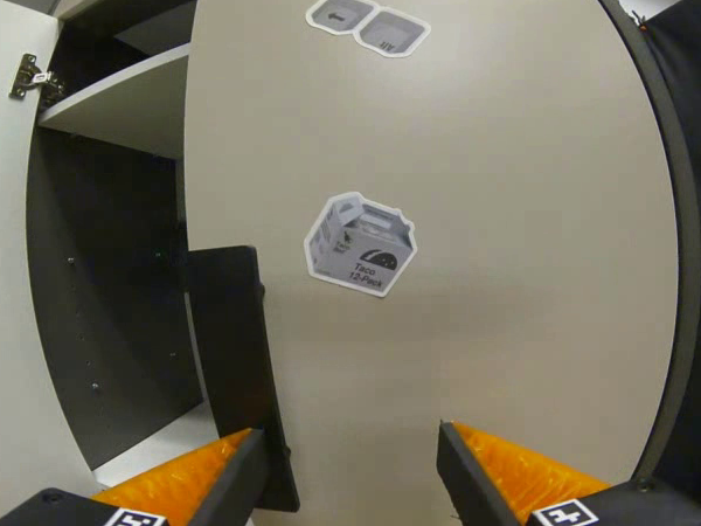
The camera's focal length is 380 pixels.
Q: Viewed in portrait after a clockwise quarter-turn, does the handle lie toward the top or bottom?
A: top
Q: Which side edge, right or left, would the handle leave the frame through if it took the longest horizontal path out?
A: right
